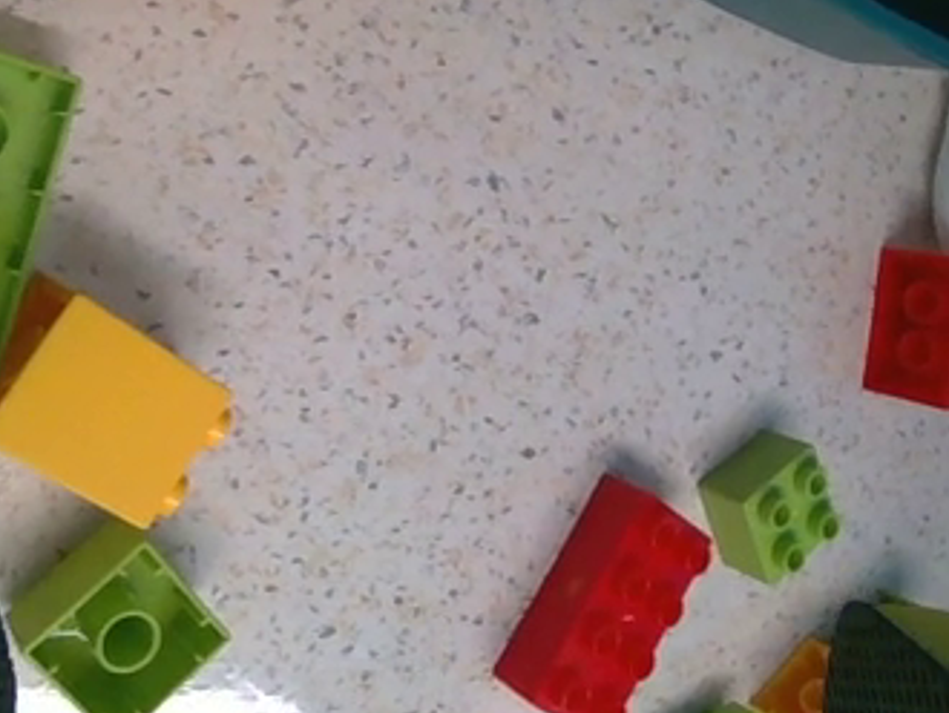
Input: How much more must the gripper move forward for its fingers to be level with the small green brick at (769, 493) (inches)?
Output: 7.5 inches
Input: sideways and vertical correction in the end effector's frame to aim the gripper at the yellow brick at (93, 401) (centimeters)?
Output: 6.1 centimeters left and 4.7 centimeters down
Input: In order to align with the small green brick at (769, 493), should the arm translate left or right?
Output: Right
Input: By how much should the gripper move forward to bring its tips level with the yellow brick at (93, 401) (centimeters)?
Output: 10.4 centimeters
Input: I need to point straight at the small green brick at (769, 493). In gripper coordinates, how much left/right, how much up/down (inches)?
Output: 4.0 inches right and 5.4 inches down
